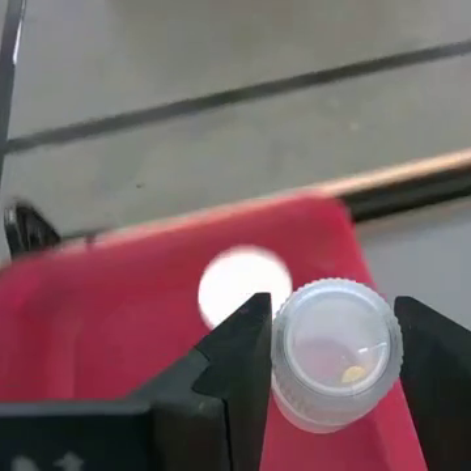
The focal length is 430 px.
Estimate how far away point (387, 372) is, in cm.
9.4
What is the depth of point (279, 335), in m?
0.096
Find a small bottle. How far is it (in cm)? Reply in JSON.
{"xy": [338, 347], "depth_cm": 9.5}
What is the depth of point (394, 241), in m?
0.297
